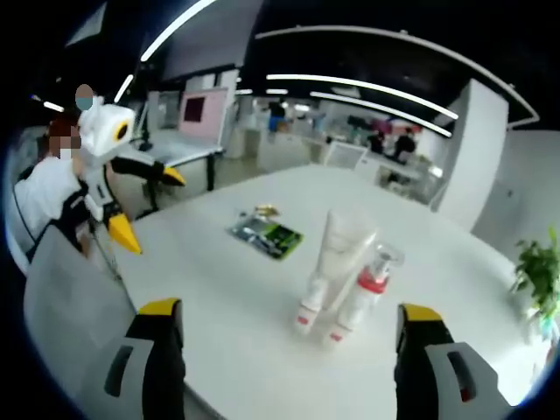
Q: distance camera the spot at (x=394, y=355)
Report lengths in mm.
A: 212 mm
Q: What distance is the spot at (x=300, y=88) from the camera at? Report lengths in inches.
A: 129.7 in
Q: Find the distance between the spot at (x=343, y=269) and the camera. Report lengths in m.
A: 0.218 m
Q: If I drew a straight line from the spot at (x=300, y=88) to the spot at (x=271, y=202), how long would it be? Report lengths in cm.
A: 383.4 cm
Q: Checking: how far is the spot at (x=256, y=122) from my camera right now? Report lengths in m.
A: 3.028 m
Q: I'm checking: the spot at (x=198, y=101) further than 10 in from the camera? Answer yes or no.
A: yes
